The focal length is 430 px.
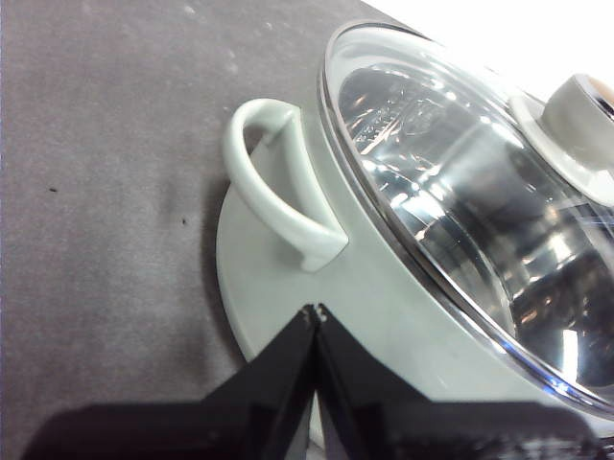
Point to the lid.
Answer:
[451, 192]

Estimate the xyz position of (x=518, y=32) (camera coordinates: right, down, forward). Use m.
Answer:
(0.404, -0.394, 0.867)

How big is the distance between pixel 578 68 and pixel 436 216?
86.9 cm

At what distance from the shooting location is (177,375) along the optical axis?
22.5 cm

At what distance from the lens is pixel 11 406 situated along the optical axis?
0.183m

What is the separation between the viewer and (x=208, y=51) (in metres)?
0.410

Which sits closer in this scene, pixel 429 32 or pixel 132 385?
pixel 132 385

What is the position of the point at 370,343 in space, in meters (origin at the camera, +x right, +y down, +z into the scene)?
(0.021, 0.043, 0.164)

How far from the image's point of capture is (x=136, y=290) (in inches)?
9.43

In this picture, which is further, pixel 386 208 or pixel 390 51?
pixel 390 51

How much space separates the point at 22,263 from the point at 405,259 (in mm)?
190

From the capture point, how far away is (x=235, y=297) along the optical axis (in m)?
0.217

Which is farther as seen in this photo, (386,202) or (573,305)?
(573,305)

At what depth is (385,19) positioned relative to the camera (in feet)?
2.492

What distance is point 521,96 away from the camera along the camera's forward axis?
220 millimetres

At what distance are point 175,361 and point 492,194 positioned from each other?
0.800 feet

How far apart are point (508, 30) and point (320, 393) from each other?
3.112ft

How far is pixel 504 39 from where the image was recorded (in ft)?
2.880
